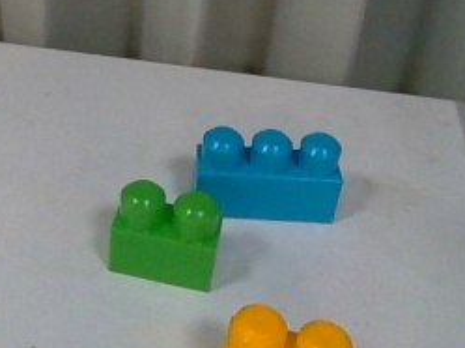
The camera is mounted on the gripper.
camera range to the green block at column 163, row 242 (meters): 0.436
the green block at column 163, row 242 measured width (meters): 0.064
